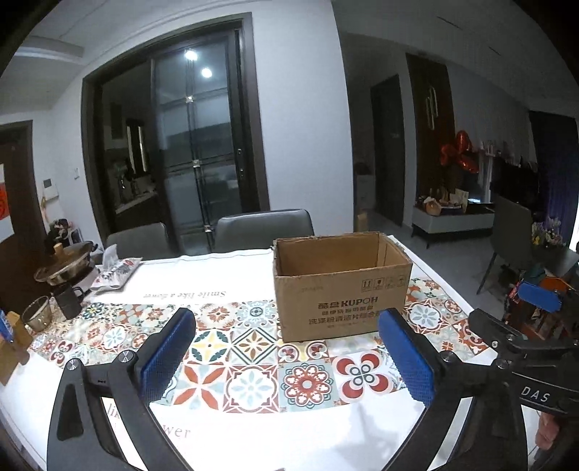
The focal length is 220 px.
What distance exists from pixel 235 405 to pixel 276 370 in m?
0.096

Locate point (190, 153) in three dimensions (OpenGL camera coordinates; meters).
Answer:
(-0.706, 0.675, -1.417)

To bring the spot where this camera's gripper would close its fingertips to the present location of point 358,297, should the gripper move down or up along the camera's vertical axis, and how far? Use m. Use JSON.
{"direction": "down", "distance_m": 0.049}

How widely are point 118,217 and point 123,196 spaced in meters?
0.990

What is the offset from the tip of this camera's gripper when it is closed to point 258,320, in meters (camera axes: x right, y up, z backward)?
(-0.061, -0.124, -0.330)

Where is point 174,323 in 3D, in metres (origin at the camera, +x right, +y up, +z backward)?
(-0.053, -0.036, -0.091)

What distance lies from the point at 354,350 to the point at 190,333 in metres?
0.341

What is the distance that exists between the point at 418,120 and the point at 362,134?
5.070ft

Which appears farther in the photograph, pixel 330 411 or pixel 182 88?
pixel 182 88

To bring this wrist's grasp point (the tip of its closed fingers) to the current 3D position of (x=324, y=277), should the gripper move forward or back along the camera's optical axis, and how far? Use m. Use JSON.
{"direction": "forward", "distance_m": 0.198}

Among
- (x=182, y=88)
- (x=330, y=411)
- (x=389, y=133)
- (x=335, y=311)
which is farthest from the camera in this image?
(x=389, y=133)

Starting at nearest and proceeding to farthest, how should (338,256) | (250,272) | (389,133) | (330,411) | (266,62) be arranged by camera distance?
(330,411)
(338,256)
(250,272)
(266,62)
(389,133)

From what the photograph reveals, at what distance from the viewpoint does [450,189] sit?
2.158m

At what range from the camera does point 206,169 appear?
1.478m

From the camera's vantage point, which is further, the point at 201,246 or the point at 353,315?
the point at 201,246

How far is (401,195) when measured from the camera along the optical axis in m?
2.667

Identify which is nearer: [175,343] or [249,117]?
[175,343]

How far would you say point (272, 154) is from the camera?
1369 millimetres

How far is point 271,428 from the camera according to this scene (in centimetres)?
23.8

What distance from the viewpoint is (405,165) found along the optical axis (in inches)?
95.05

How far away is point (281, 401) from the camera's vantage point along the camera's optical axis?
281mm

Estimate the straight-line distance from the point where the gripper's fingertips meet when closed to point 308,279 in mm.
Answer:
202

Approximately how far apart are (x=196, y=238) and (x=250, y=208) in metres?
0.533

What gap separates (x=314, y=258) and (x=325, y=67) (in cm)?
139.9

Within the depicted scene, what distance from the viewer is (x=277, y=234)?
32.60 inches

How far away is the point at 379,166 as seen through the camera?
3.182 metres

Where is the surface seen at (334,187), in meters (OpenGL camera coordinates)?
(0.333, 0.405, -1.484)
